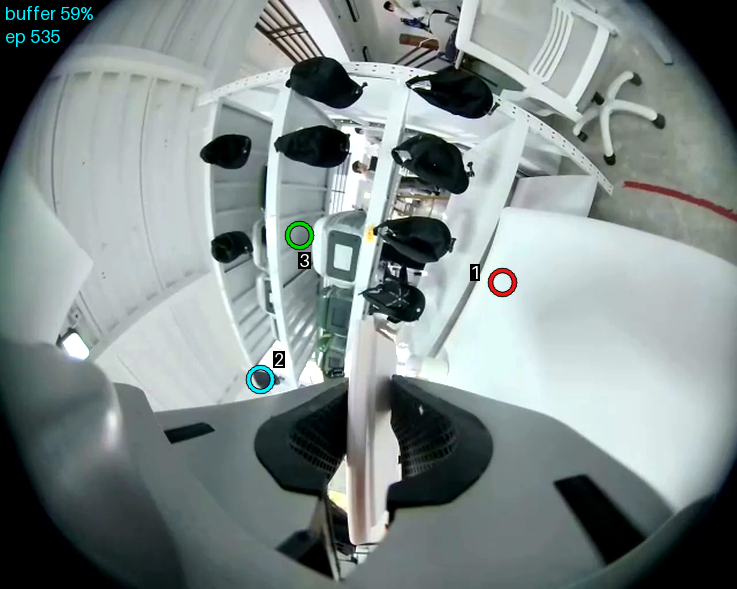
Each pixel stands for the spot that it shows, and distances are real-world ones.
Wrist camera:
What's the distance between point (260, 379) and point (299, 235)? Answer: I get 120.4 cm.
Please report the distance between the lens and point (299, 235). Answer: I'd say 91.9 cm.
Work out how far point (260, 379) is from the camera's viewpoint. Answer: Around 122.4 cm.
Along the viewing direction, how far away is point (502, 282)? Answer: It's 35.9 cm away.
